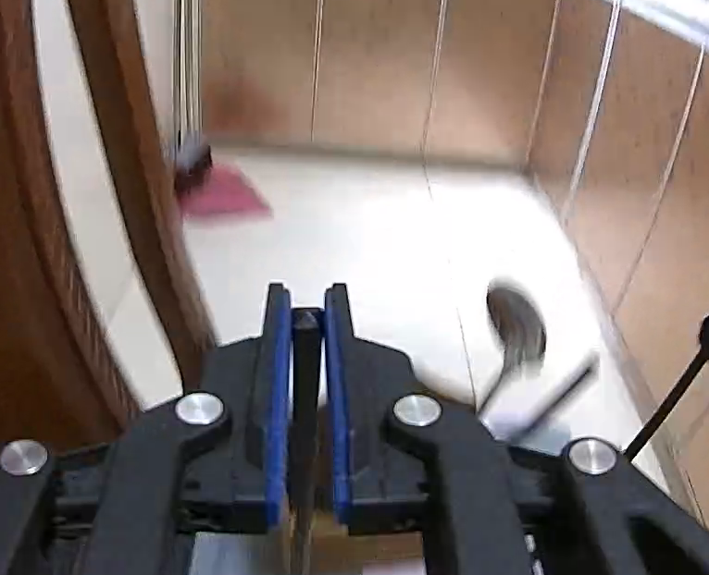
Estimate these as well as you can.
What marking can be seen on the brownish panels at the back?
The panels are divided by thin, pale lines running up and down.
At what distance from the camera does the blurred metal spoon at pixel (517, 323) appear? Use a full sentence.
As far as I can tell, the blurred metal spoon at pixel (517, 323) is 37 cm from the camera.
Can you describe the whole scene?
A black gripper with blue-lined jaws is in front of a pale surface bordered by brownish panels. Curved brown wooden pieces stand on the left, and a reddish-pink item lies behind them. A blurry spoon-shaped utensil and other thin dark items are on the right.
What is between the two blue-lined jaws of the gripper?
A thin dark stick
